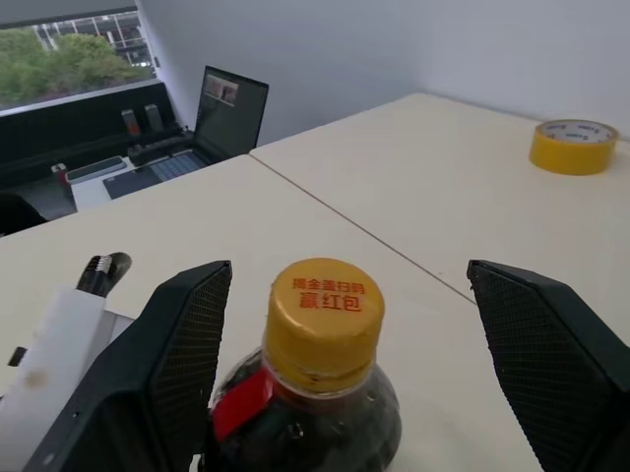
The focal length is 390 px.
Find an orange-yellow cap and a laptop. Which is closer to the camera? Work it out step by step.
Orange-yellow cap: at (327, 307), depth: about 9.2 cm
Laptop: at (232, 100), depth: about 88.2 cm
Depths: 9.2 < 88.2
Closer: orange-yellow cap
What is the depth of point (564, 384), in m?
0.066
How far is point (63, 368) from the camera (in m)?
0.102
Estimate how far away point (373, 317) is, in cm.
9.4
